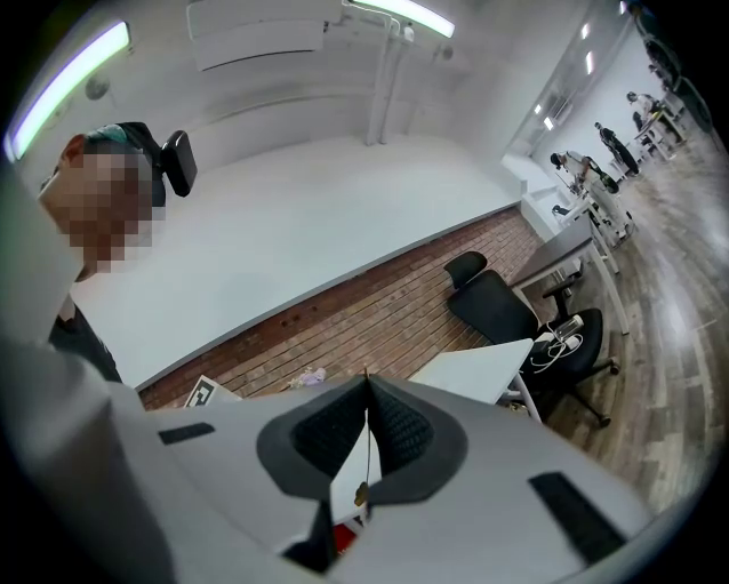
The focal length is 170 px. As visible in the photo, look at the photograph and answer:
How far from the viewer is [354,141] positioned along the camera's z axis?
5.438 ft

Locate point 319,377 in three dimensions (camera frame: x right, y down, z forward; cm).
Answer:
(-20.5, 38.9, 72.5)

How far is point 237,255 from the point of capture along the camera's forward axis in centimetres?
89.7

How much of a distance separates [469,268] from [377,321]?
703 millimetres

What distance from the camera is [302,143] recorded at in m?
1.513

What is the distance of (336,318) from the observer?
3.304ft

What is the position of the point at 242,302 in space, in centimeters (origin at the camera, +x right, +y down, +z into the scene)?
(-64.8, 5.5, 81.1)

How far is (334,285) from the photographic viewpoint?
1.010 m

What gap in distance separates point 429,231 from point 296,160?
1398 mm

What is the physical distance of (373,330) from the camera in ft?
3.307

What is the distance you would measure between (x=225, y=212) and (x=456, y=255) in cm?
186.7

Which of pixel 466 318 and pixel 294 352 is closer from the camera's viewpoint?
pixel 294 352

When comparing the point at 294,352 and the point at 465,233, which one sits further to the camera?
the point at 465,233

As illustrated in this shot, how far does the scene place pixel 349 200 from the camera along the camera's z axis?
3.937 feet

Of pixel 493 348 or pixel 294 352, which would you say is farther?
pixel 294 352

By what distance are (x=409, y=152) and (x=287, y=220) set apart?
175.7cm

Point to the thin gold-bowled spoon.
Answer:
(361, 494)

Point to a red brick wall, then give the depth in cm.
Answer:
(376, 313), 105.3 cm

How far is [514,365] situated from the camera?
1.317ft
